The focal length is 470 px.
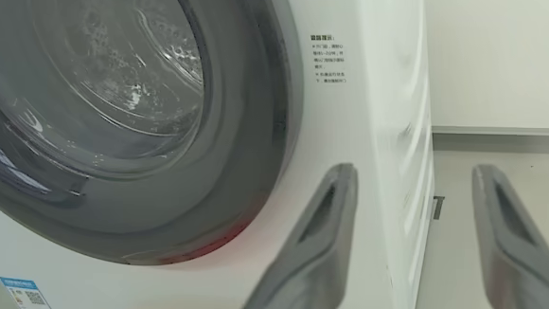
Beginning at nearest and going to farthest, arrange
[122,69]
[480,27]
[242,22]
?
1. [242,22]
2. [122,69]
3. [480,27]

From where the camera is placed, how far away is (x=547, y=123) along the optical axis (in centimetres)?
93.8

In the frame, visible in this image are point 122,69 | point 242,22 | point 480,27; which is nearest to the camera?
point 242,22

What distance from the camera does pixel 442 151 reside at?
3.639 feet

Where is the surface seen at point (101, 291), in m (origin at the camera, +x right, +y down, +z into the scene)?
(-0.229, 0.187, 0.695)

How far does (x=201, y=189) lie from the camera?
0.486 metres

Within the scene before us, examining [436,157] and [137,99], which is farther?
[436,157]

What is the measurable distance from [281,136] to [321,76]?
2.64 inches

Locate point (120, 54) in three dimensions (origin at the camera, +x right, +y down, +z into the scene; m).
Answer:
(-0.157, -0.104, 0.545)

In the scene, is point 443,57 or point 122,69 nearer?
point 122,69

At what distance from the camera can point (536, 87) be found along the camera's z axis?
3.009 ft

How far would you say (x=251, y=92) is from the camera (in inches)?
16.35

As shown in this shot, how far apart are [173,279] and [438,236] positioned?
469 mm

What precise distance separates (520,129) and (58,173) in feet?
2.896

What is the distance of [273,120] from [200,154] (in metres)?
0.098

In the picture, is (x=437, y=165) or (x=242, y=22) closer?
(x=242, y=22)

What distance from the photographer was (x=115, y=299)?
27.27 inches

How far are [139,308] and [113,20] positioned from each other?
382 mm

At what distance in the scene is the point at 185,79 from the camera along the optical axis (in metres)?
0.522

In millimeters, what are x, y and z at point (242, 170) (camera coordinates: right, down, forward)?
(-28, 15, 452)

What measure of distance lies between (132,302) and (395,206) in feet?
1.279

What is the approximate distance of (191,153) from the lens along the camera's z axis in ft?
1.607

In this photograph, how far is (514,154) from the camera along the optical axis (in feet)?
3.364
